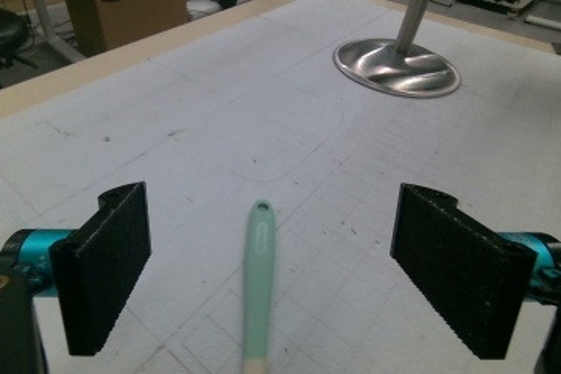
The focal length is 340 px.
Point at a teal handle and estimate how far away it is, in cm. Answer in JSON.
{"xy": [259, 248], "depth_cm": 21.9}
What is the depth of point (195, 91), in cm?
35.2
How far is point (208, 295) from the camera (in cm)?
19.5
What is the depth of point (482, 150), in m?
0.303
